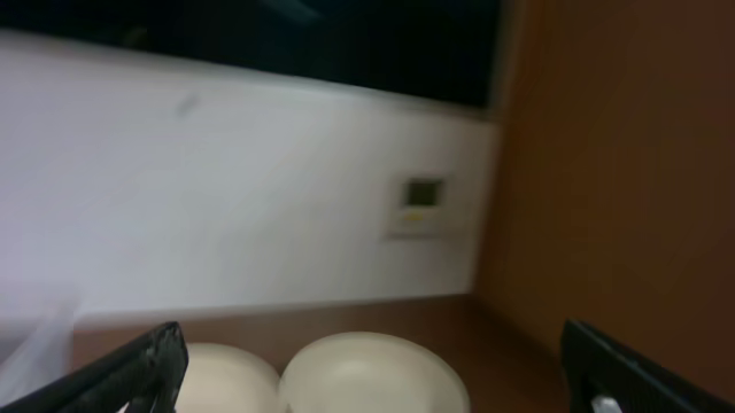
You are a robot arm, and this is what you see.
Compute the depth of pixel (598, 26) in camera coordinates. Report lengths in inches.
approximately 23.3 inches

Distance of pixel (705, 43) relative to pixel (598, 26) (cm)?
approximately 16.1 centimeters

